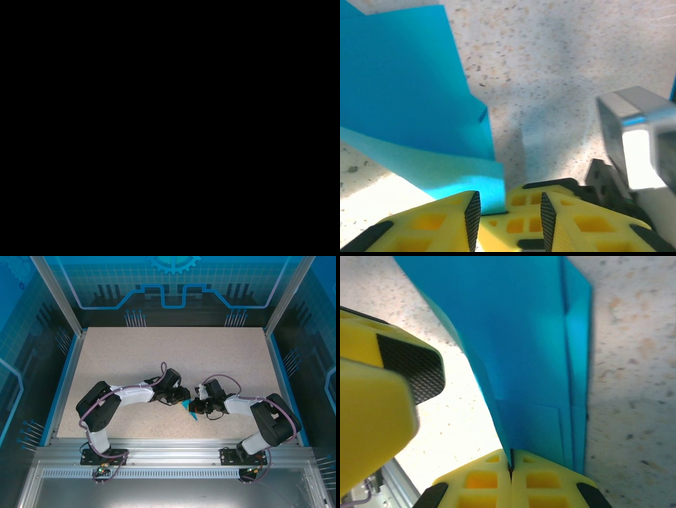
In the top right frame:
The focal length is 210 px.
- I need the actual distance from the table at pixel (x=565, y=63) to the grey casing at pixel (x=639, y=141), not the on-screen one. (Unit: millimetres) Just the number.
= 106
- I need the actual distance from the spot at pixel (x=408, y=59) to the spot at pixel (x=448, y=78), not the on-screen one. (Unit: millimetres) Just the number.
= 21
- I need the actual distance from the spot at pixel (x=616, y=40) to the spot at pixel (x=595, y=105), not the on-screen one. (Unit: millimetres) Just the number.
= 74
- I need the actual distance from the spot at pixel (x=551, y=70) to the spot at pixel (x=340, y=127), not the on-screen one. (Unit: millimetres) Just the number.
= 139
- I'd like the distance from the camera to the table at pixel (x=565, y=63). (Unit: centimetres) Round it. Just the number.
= 17
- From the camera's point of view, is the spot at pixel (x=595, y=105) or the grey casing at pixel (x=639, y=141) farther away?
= spot at pixel (x=595, y=105)
